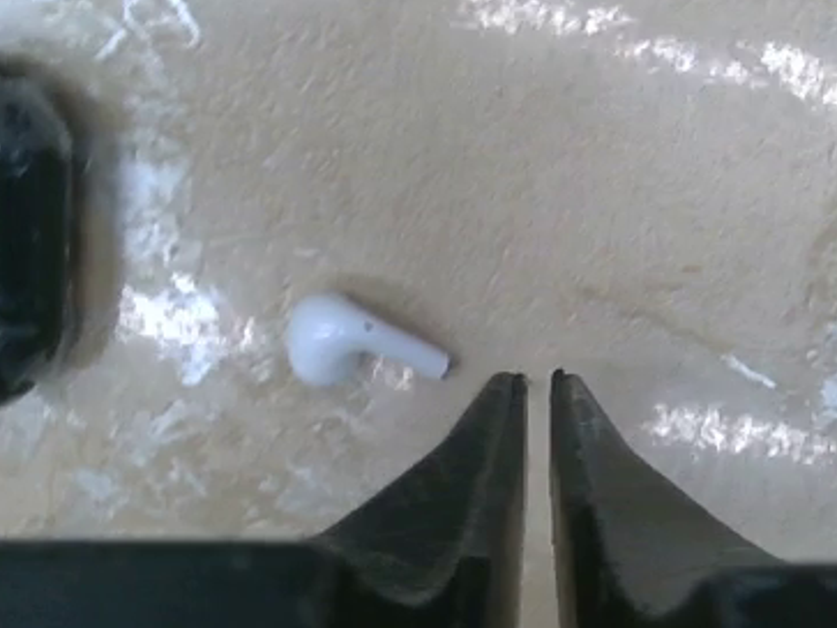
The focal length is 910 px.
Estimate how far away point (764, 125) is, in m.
0.177
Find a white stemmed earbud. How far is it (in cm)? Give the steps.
Position in the image: (330, 329)
Endpoints: (287, 339), (420, 339)
Apparent span = 420 - 287 = 133 px
Actual span ≈ 2.6 cm
Depth = focal length · actual span / apparent span = 910 · 2.6 / 133 = 17.8 cm
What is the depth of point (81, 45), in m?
0.172
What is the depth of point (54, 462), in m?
0.187
